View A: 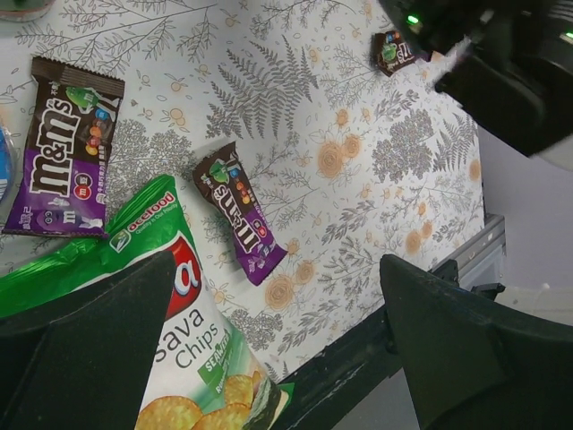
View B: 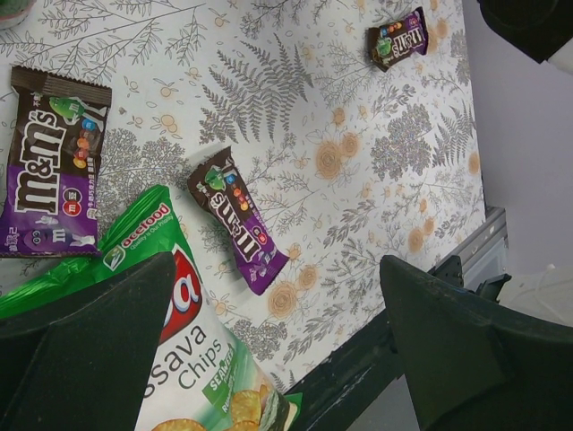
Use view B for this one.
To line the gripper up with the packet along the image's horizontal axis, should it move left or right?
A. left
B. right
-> A
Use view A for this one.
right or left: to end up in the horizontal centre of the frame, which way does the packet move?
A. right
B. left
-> A
